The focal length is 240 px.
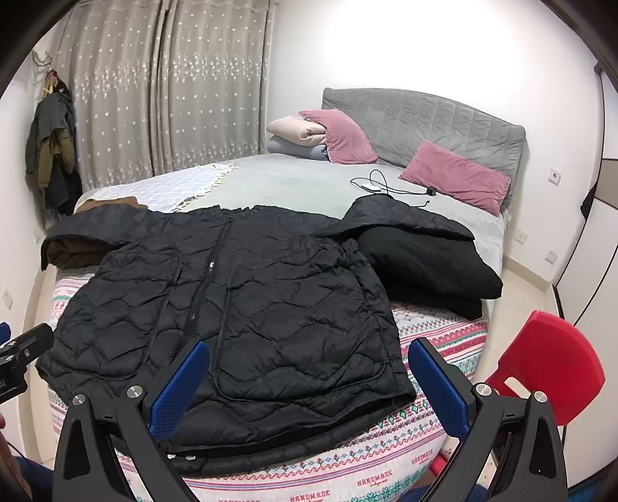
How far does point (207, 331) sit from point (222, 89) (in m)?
2.75

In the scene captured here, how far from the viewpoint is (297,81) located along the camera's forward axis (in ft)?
6.60

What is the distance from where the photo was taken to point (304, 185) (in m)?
1.02

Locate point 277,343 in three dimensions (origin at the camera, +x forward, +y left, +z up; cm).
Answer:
(28.9, 4.2, -9.0)

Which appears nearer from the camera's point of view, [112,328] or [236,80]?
[112,328]

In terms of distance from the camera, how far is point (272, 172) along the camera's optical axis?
1193 mm

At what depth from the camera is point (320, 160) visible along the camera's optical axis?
156.4cm

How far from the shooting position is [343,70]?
1629 millimetres

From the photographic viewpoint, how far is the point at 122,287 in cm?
32.2

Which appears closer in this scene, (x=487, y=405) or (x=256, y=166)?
(x=487, y=405)

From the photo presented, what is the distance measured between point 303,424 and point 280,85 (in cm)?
311.7

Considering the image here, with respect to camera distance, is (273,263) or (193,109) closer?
(273,263)

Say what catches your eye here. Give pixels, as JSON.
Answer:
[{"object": "charger cable", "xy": [381, 184]}, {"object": "red chair", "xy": [549, 363]}]

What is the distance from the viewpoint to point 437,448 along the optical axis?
0.660ft

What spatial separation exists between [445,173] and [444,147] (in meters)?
0.32

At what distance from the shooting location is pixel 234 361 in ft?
0.88

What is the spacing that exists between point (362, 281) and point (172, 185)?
1083mm

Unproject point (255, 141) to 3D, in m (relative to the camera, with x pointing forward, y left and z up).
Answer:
(2.558, 0.685, 1.608)
